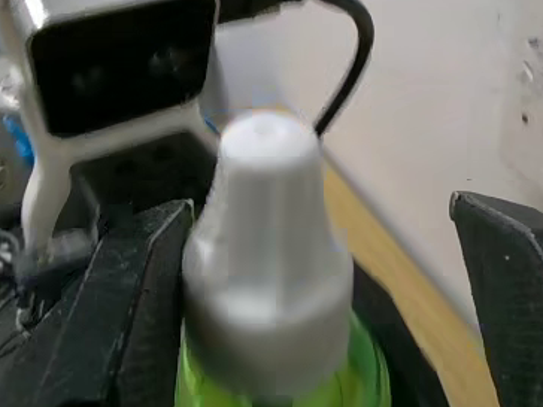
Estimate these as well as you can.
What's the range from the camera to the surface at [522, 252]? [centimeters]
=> Looks like 7.6 centimeters.
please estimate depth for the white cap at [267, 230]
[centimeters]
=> Looks like 7.9 centimeters.
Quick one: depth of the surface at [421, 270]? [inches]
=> It's 19.4 inches away.
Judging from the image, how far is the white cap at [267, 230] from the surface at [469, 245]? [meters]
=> They're about 0.038 meters apart.
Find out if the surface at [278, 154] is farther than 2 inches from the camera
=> Yes.
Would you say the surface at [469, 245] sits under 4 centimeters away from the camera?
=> No.
